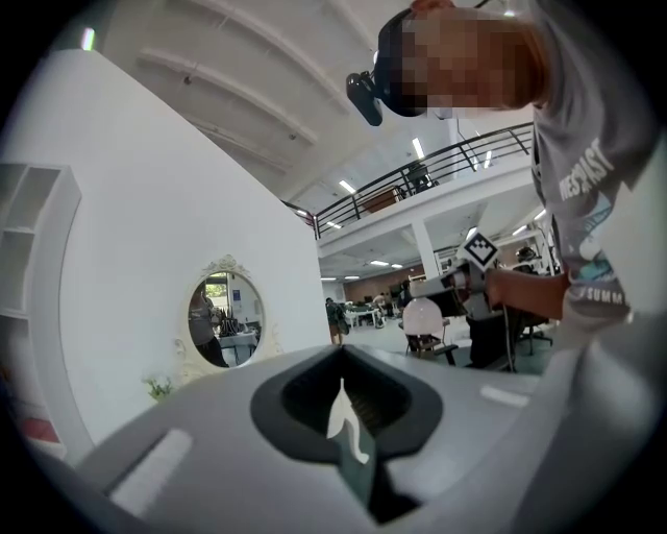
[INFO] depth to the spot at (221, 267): 87 cm
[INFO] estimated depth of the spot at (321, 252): 384 cm
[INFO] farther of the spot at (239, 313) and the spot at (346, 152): the spot at (346, 152)
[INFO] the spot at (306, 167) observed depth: 284 cm
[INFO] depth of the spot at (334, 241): 363 cm
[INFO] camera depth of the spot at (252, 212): 115 cm
